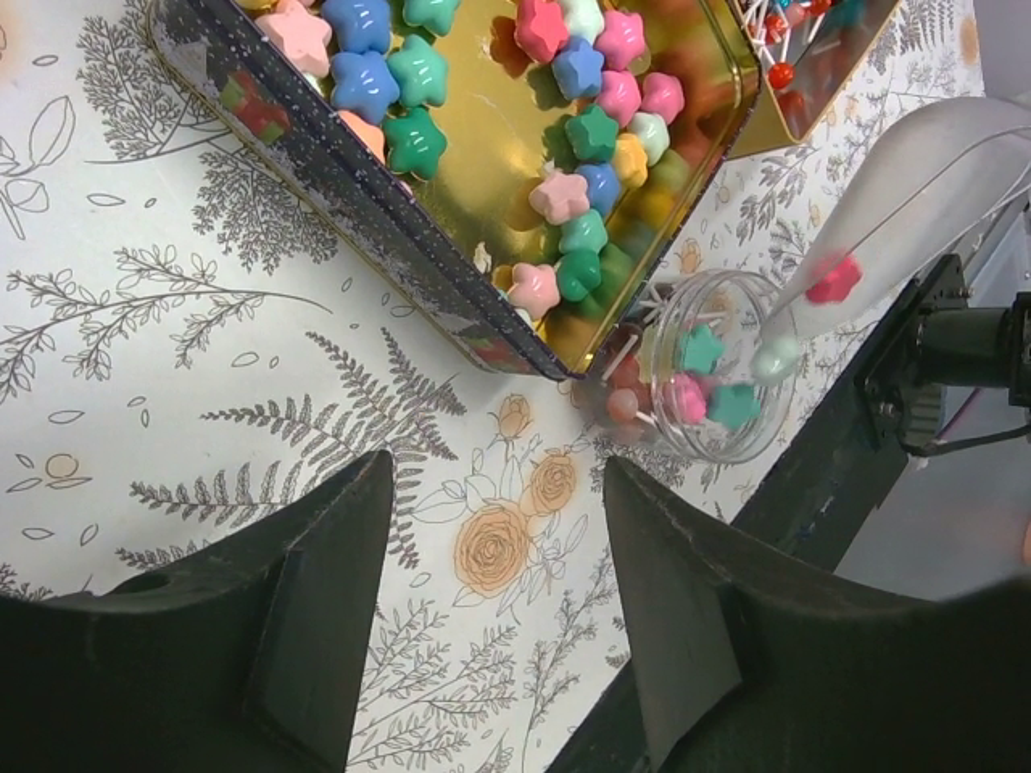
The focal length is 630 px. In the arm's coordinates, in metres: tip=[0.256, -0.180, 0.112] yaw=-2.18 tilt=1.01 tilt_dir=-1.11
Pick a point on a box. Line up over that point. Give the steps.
Box: pixel (421, 234)
Going straight down, the gripper lands at: (336, 433)
Error right in the image ≈ 0.005 m
Error up in the image ≈ 0.062 m
Image right, in the arm's axes = (cos(yaw), sin(yaw)) = (cos(-2.18), sin(-2.18)) = (-0.572, -0.820)
Image up, in the arm's axes = (-sin(yaw), cos(yaw)) = (0.820, -0.572)
Move = error right × image right + error up × image up = 0.005 × (-0.572, -0.820) + 0.062 × (0.820, -0.572) = (0.048, -0.040) m
New position = tip + move = (0.256, -0.180) + (0.048, -0.040) = (0.304, -0.220) m
Length of the move = √(0.048² + (-0.040)²) = 0.062 m
Already lined up (within 0.02 m)? 0.062 ≥ 0.02, so no
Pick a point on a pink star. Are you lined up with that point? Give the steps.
Pink star: pixel (295, 31)
Going straight down, the gripper lands at: (336, 433)
Error right in the image ≈ -0.023 m
Error up in the image ≈ 0.123 m
Image right, in the arm's axes = (cos(yaw), sin(yaw)) = (cos(-2.18), sin(-2.18)) = (-0.572, -0.820)
Image up, in the arm's axes = (-sin(yaw), cos(yaw)) = (0.820, -0.572)
Move = error right × image right + error up × image up = -0.023 × (-0.572, -0.820) + 0.123 × (0.820, -0.572) = (0.114, -0.051) m
New position = tip + move = (0.256, -0.180) + (0.114, -0.051) = (0.370, -0.231) m
Length of the move = √(0.114² + (-0.051)²) = 0.125 m
Lined up (within 0.02 m)? 0.125 ≥ 0.02, so no
